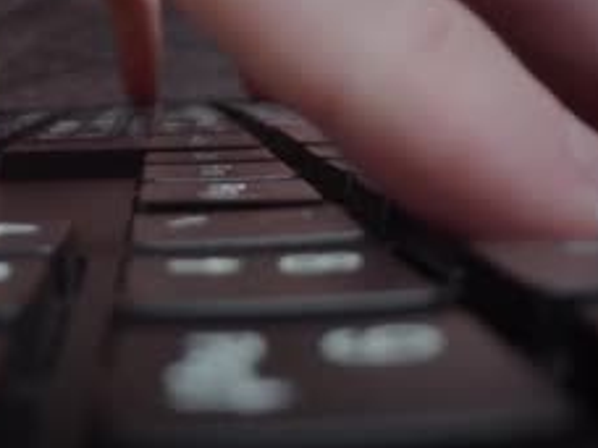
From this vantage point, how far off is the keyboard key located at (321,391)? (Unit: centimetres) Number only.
4.1

